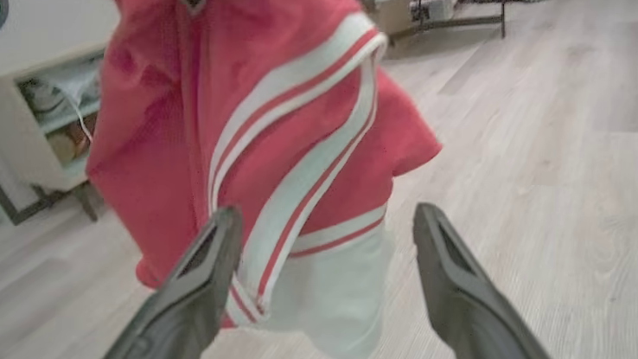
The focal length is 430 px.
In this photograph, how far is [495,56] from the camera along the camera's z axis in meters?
1.92

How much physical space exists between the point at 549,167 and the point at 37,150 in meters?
1.55

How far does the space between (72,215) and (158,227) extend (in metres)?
1.51

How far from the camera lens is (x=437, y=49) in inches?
86.90

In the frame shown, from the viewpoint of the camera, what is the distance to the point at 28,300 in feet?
3.71

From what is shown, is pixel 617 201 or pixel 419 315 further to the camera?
pixel 617 201

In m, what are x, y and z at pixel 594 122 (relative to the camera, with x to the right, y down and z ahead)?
(0.786, -0.162, 1.207)

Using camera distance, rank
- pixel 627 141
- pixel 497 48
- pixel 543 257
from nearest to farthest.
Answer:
pixel 543 257 → pixel 627 141 → pixel 497 48

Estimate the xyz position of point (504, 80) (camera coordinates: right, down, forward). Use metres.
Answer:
(0.712, -0.378, 1.624)

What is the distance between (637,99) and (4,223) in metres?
2.19

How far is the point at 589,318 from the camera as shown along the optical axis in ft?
2.25

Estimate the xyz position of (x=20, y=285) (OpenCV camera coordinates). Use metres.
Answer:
(-0.818, 0.291, 1.205)

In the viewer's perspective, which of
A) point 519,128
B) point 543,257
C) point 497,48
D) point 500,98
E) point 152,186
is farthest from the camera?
point 497,48

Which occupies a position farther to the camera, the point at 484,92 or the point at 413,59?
the point at 413,59

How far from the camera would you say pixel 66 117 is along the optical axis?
4.720 ft

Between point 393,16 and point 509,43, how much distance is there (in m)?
0.61

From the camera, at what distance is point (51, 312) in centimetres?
105.4

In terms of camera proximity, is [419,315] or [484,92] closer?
[419,315]

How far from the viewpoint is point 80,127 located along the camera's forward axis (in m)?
1.52

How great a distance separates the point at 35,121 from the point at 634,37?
2.27 m

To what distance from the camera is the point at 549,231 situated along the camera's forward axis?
87.4 cm

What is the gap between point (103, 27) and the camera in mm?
1653

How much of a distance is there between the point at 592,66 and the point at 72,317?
1.84 m
